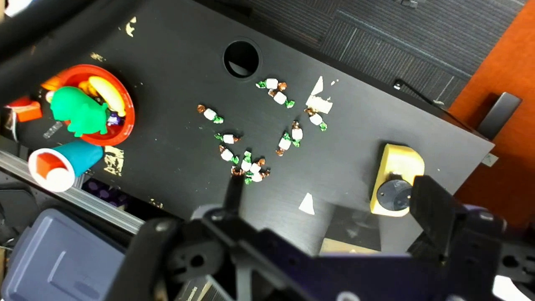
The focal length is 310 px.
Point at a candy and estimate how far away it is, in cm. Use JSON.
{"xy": [210, 115], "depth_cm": 66.2}
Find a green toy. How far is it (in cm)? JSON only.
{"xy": [75, 108], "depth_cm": 59.0}
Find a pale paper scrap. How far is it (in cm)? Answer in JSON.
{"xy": [114, 156], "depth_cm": 74.4}
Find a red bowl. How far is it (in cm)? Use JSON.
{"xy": [77, 74], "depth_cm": 62.9}
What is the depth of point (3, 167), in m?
0.730
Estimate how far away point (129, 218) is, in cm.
74.3
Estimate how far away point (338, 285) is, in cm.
7.3
